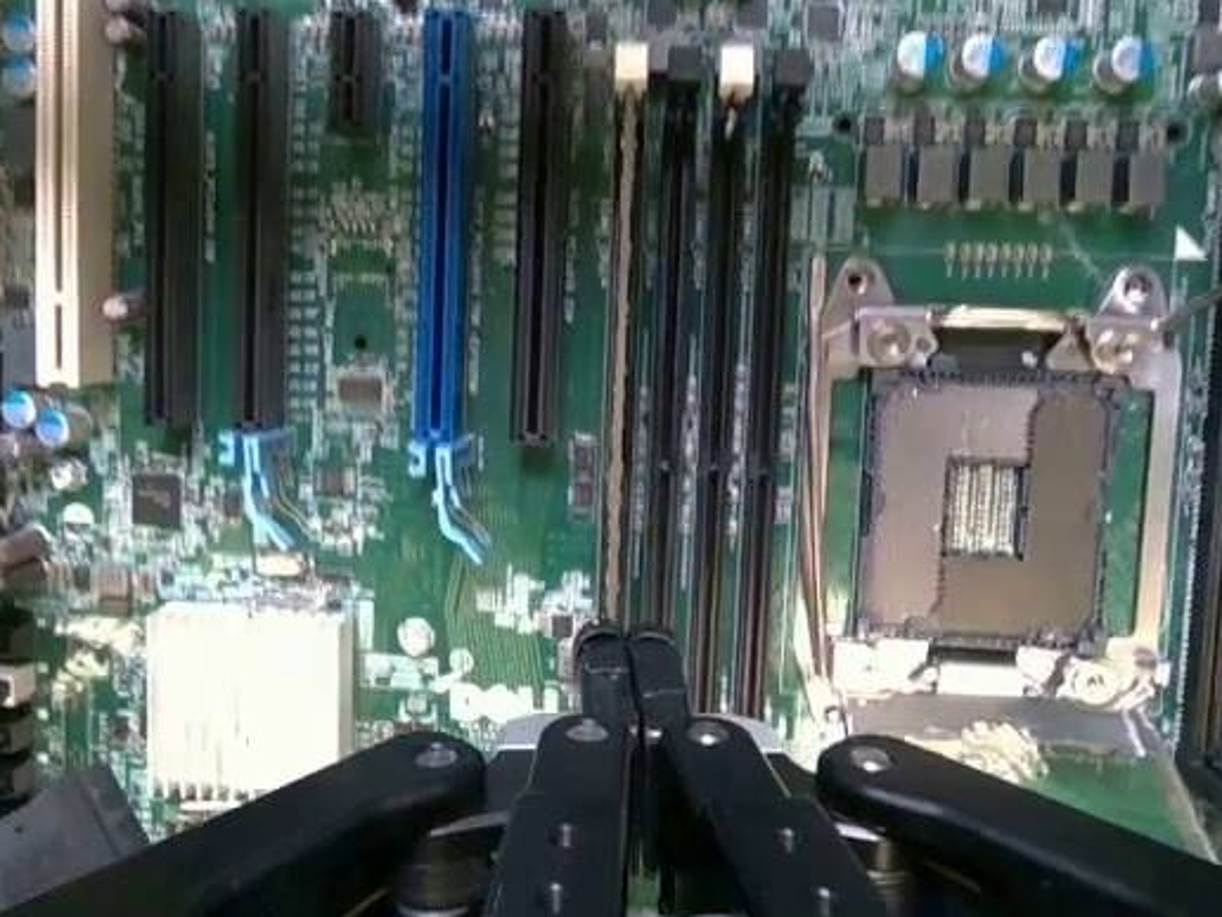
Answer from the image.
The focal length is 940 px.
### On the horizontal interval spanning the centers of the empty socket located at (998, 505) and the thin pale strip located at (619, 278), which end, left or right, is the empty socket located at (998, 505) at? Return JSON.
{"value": "right"}

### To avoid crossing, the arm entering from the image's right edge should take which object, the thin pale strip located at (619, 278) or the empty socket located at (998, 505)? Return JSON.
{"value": "the empty socket"}

